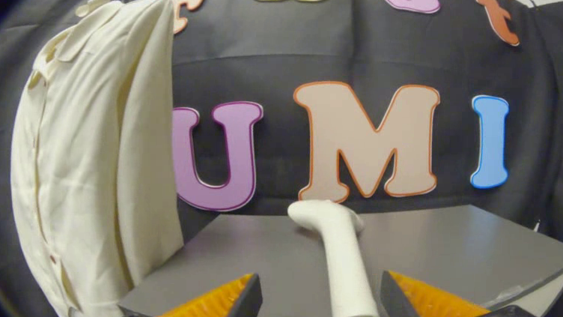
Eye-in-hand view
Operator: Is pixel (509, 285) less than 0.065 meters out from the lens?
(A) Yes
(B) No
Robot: B
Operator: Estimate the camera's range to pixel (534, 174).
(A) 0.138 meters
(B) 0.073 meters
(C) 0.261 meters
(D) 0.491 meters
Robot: D
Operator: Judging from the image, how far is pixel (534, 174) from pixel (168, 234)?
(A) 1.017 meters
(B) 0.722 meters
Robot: A
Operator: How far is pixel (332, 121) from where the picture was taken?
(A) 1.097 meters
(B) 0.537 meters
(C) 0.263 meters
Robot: B
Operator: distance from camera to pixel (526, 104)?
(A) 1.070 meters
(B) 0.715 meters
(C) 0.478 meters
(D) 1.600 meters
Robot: C
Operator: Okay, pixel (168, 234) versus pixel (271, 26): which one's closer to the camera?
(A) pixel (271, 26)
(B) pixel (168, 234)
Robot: B
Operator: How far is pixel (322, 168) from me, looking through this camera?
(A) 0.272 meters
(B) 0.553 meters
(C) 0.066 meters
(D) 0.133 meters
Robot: B
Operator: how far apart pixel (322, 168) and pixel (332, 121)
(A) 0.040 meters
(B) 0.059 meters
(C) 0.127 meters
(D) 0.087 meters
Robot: C
